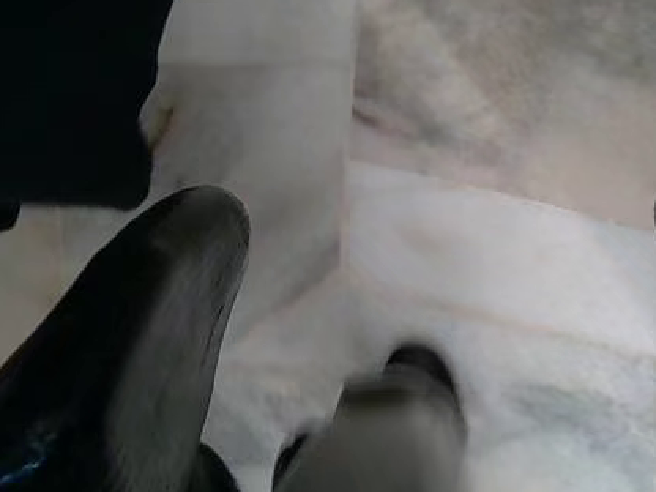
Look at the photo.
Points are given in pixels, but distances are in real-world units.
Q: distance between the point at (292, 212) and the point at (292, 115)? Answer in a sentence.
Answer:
The Euclidean distance from the point at (292, 212) to the point at (292, 115) measures 94 millimetres.
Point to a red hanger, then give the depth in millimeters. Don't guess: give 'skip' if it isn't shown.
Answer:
skip
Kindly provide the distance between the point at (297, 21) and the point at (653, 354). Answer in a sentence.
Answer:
In the real scene, the point at (297, 21) and the point at (653, 354) are separated by 458 millimetres, point to point.
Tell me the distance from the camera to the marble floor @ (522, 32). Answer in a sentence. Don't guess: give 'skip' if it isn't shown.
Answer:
From where the picture was taken, the marble floor @ (522, 32) is about 584 millimetres away.
